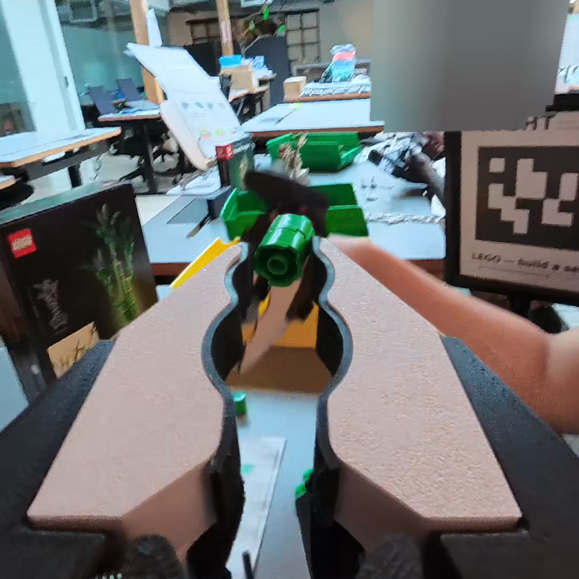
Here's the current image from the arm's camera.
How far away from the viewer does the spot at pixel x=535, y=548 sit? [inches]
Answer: 2.4
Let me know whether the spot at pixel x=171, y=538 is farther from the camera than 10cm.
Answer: nope
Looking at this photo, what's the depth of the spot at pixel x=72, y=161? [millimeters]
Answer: 2885
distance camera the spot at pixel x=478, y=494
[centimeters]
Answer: 6.7
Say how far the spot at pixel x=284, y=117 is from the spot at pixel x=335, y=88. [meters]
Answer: 1.904
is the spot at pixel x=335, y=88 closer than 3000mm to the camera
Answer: nope
